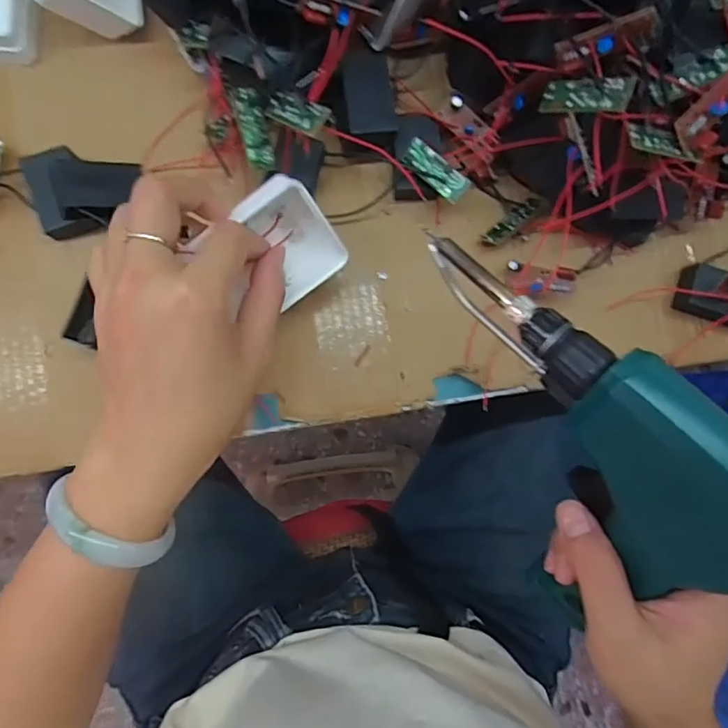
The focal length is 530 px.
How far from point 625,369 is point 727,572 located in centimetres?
8.2

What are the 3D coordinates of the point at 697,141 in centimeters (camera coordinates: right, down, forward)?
(17.3, -11.5, 27.4)

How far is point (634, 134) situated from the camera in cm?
27.1

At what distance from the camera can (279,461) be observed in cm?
104.8

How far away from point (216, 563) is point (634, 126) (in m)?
0.459

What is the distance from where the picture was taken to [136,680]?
0.461m

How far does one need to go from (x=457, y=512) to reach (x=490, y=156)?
12.00 inches

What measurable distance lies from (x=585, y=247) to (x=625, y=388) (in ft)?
0.604

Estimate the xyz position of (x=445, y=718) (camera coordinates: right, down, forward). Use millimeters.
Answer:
(41, 179, 267)

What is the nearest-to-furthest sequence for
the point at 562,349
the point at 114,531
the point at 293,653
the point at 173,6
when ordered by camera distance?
the point at 562,349, the point at 114,531, the point at 173,6, the point at 293,653

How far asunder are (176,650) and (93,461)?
31.0cm

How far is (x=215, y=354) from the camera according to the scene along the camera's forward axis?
226mm

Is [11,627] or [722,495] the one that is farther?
[11,627]

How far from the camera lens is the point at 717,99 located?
0.886ft

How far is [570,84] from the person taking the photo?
0.888 feet

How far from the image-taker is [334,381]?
32.9 centimetres

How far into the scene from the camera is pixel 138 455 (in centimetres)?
23.3

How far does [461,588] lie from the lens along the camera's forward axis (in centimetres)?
46.8

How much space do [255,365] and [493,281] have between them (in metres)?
0.119

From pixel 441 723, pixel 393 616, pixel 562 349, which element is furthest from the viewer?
pixel 393 616

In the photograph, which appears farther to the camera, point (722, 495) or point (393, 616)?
point (393, 616)

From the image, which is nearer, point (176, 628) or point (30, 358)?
point (30, 358)

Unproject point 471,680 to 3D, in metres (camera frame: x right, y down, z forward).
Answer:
(0.067, 0.199, 0.332)
